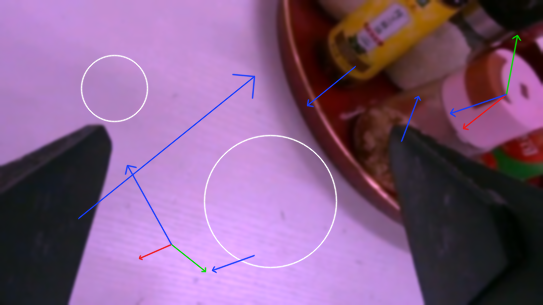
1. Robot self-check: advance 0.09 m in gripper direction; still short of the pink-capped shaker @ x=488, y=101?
No.
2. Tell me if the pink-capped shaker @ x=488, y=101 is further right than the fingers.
Yes.
